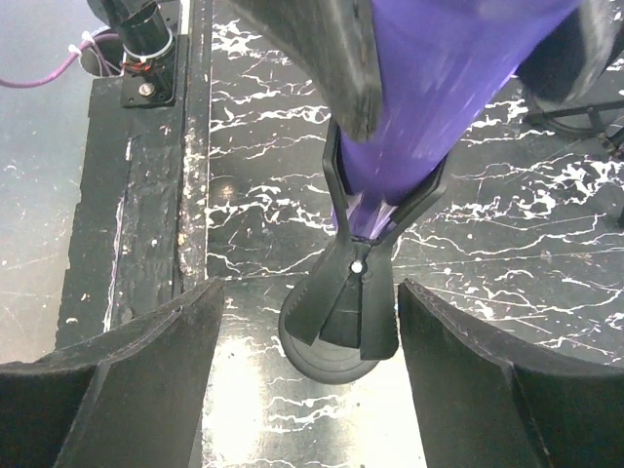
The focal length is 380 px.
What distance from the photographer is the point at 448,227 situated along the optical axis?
421 mm

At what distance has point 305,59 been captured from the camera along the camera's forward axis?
0.082m

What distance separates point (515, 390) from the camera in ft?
0.205

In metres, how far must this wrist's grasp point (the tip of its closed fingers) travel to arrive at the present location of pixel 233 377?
0.261

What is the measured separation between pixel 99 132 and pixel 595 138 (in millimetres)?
613

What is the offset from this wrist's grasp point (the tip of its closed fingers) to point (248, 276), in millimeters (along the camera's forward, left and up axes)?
(257, 67, -21)

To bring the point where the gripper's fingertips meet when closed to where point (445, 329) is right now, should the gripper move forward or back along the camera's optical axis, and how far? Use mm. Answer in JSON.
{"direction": "back", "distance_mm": 54}

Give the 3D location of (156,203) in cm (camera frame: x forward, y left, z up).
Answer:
(44.6, 18.2, 4.0)

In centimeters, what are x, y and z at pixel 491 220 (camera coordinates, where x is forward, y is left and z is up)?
(42.2, -19.9, 1.9)

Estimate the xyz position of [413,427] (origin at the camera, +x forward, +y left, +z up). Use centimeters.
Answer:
(35.0, -9.3, -17.5)

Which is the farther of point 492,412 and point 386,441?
point 386,441

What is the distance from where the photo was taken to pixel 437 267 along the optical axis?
0.404 m

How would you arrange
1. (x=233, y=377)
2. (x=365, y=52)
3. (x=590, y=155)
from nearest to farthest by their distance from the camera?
(x=365, y=52) → (x=233, y=377) → (x=590, y=155)

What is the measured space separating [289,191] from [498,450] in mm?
389

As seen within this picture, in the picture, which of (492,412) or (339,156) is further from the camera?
(339,156)

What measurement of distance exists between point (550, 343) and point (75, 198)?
0.541m

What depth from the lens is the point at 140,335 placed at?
0.291 feet

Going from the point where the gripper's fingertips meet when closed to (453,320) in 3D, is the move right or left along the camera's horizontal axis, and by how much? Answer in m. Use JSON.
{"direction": "right", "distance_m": 0.038}

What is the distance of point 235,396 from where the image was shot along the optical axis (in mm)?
365

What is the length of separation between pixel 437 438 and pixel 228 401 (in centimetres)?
30.3

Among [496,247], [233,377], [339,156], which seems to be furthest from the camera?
[496,247]

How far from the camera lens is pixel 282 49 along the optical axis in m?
0.092

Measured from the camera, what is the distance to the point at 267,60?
0.515m

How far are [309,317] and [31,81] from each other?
0.596 meters

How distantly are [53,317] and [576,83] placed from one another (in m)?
0.472

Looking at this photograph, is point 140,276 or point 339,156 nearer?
point 339,156

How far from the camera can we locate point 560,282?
395mm
